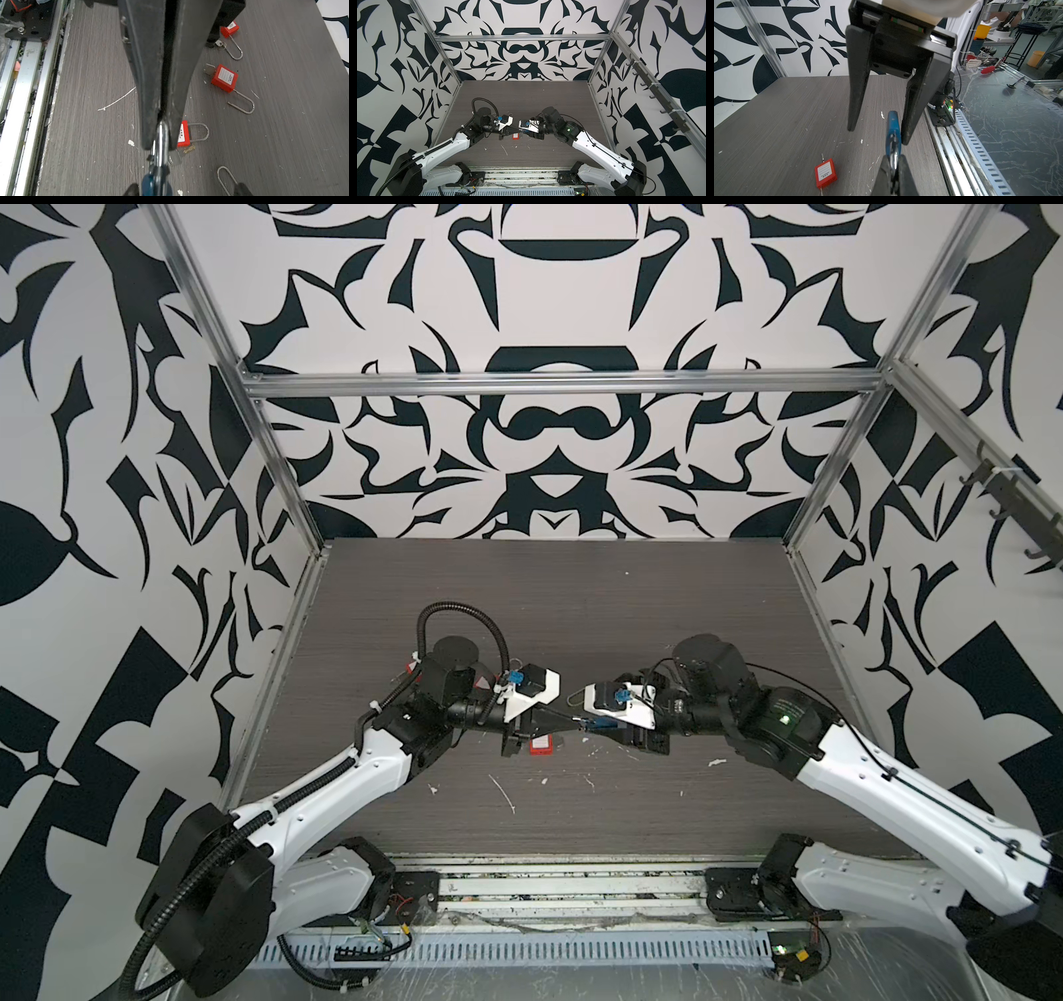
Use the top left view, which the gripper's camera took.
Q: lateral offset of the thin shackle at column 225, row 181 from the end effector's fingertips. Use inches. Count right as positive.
2.5
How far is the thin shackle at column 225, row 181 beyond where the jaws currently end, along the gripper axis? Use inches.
6.4
